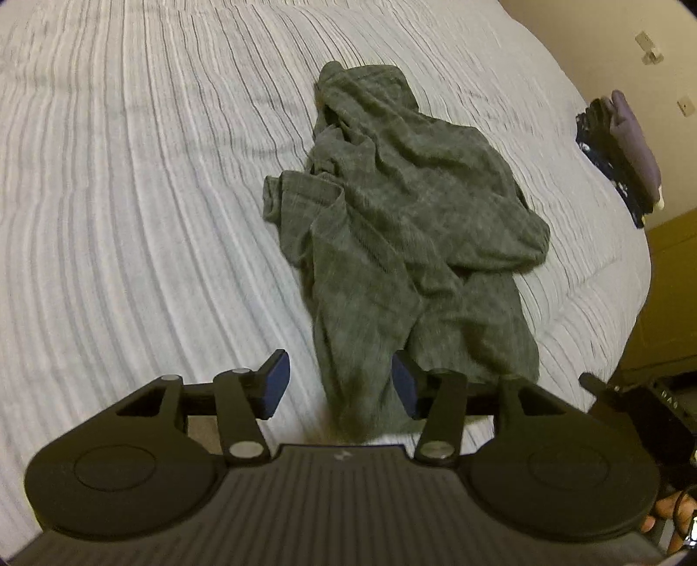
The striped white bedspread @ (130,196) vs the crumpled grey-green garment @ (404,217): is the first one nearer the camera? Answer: Yes
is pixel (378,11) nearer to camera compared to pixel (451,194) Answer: No
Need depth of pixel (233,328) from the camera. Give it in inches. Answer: 7.5
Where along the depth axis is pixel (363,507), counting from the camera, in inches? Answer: 1.9
